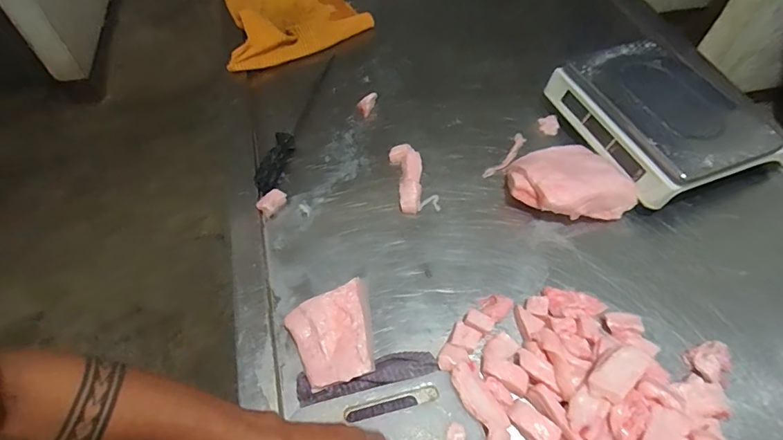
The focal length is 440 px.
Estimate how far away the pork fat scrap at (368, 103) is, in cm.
88.7
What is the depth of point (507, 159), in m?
0.821
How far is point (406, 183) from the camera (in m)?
0.772
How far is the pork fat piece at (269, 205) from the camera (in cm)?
74.6
